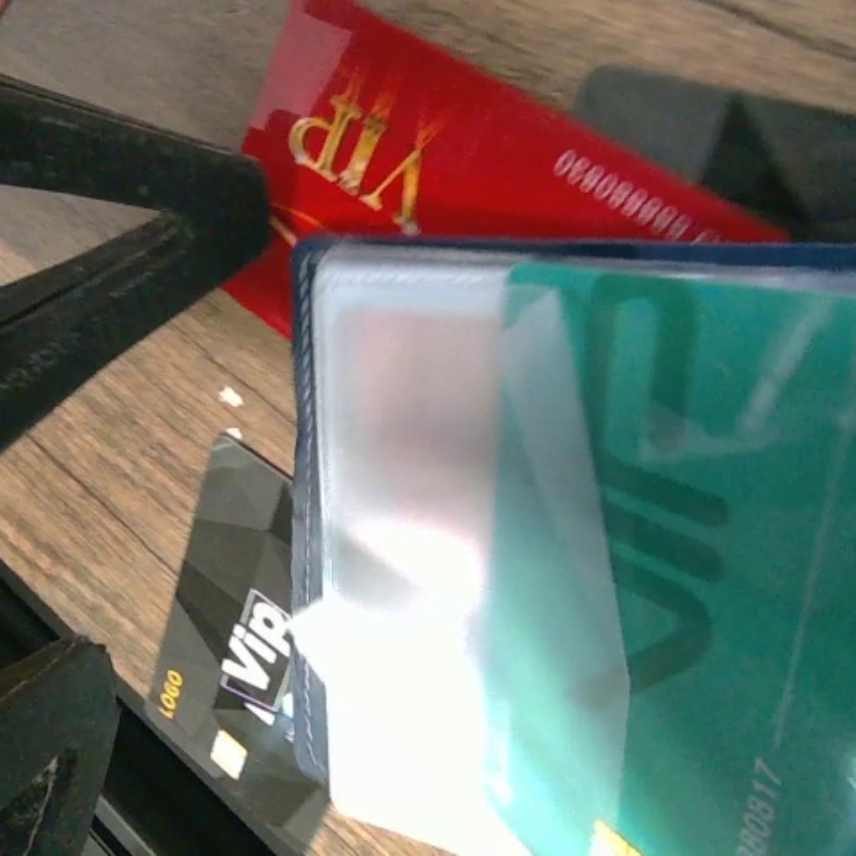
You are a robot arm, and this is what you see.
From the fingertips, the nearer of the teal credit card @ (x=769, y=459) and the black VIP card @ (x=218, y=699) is the teal credit card.
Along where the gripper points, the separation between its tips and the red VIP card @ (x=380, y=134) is 4.6 centimetres.
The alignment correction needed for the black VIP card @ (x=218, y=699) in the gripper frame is 4.6 centimetres left and 5.4 centimetres down.
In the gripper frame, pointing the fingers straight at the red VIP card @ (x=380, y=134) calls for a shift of 0.6 centimetres left and 6.7 centimetres up.
